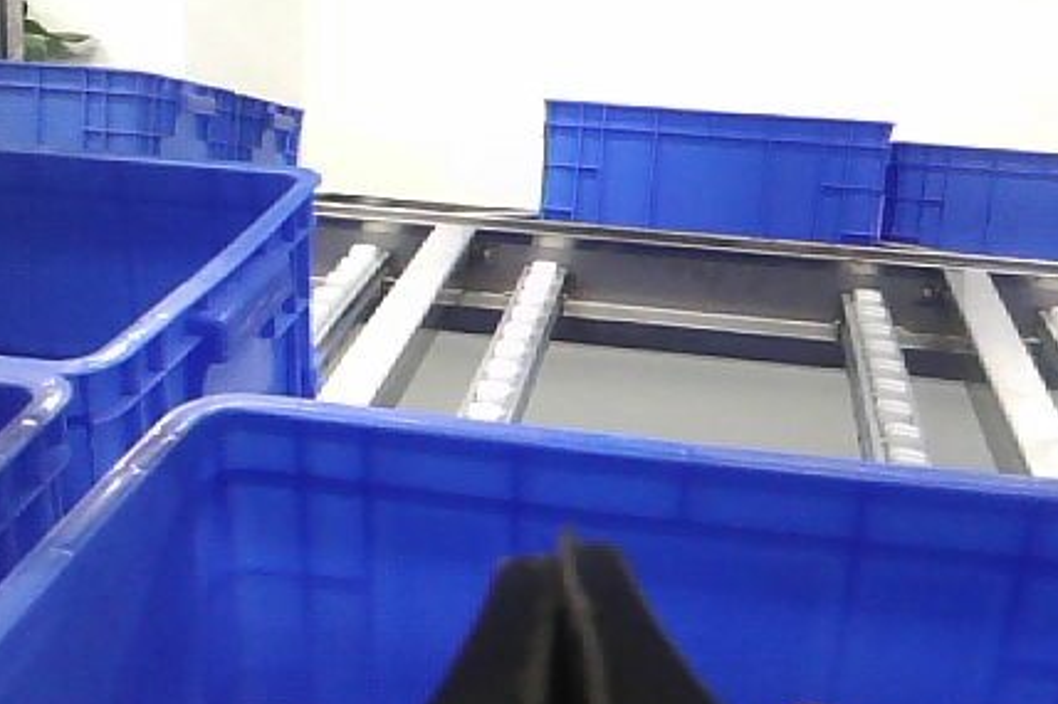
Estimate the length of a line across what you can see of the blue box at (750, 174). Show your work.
Actual size ≈ 41.4 cm
Endpoints: (546, 161), (884, 183)
Size in pixels = sqrt((884 - 546)^2 + (183 - 161)^2) = 339 px
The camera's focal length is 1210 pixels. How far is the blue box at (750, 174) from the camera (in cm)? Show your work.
Depth = focal length * actual size / size in pixels = 1210 * 41.4 / 339 = 147.8 cm
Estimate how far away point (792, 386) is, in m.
1.09
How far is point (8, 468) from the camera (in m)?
0.47
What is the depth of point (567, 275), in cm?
117.3
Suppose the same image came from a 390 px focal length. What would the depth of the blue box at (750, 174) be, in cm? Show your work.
Depth = focal length * actual size / size in pixels = 390 * 41.4 / 339 = 47.6 cm
